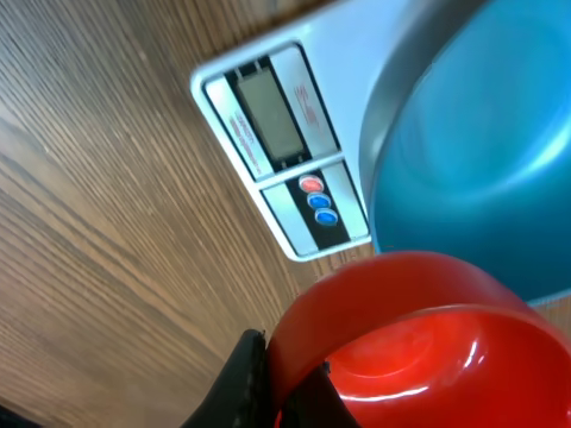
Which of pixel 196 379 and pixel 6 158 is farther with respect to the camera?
pixel 196 379

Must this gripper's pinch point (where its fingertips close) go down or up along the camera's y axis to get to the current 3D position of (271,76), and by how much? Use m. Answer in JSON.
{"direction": "up", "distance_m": 0.104}

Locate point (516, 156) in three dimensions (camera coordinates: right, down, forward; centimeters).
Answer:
(13.6, -3.4, 22.8)

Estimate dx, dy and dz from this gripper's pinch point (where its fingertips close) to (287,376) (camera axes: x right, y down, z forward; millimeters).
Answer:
(2, -3, -23)

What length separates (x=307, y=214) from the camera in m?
0.255

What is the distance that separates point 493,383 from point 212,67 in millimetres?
177

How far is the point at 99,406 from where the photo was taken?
377 millimetres

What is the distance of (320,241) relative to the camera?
0.272 metres

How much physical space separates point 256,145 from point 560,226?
178 mm

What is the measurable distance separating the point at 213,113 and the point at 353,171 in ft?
0.294

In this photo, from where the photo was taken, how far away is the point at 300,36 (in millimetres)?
186

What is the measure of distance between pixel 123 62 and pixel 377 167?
5.74 inches

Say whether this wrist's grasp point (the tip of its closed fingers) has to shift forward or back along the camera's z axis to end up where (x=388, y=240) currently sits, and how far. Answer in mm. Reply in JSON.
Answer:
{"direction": "forward", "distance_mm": 92}

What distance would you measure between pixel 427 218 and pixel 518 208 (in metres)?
0.057

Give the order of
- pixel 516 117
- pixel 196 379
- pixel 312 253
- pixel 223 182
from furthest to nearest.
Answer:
pixel 196 379 > pixel 312 253 > pixel 223 182 > pixel 516 117

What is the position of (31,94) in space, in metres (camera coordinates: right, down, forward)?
(-0.135, -0.063, 0.201)

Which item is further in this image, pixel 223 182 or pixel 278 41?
pixel 223 182

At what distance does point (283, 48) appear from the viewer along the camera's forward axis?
189mm

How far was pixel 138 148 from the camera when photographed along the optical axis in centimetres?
22.9

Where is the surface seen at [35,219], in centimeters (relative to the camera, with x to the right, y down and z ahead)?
(-16.1, 0.3, 24.5)

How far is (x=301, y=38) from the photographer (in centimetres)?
18.7

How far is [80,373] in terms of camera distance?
0.344 m

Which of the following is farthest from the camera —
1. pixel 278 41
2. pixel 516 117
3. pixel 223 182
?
pixel 223 182

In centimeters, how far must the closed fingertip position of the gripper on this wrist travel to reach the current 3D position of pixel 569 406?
7.6

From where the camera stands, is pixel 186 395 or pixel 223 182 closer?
pixel 223 182

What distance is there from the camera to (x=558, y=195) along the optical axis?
0.224m

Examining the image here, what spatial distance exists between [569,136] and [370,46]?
126mm
